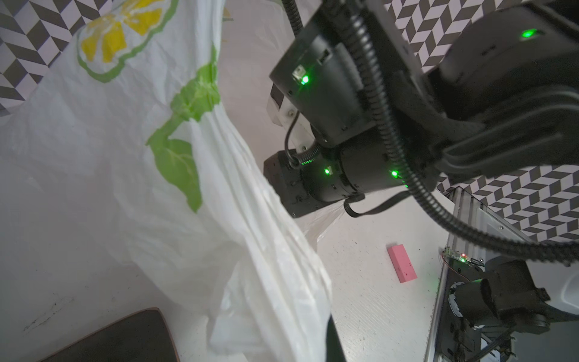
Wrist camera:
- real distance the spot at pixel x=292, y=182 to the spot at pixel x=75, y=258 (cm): 28.0
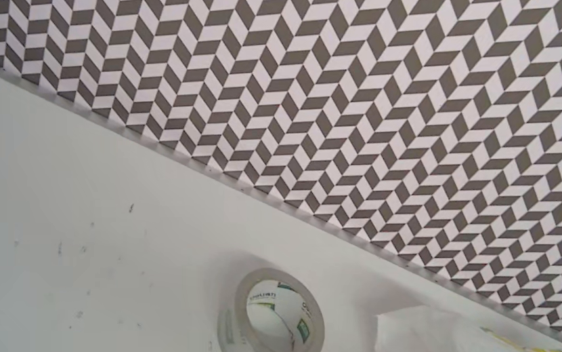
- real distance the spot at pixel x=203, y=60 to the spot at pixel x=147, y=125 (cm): 13.0
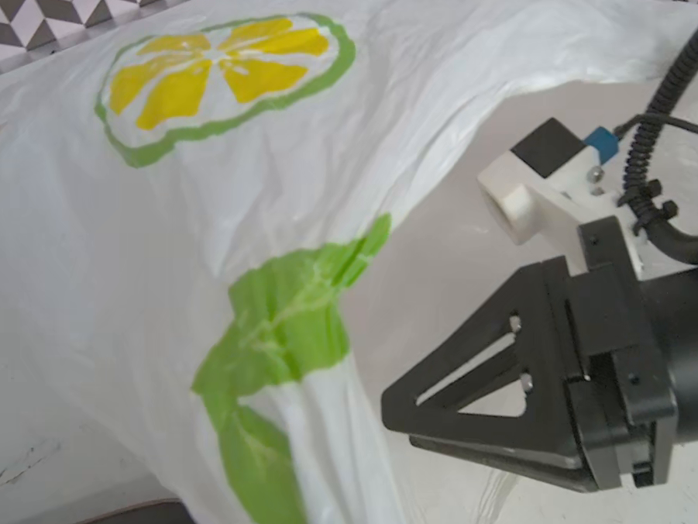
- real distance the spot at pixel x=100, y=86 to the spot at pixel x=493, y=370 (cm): 14.6
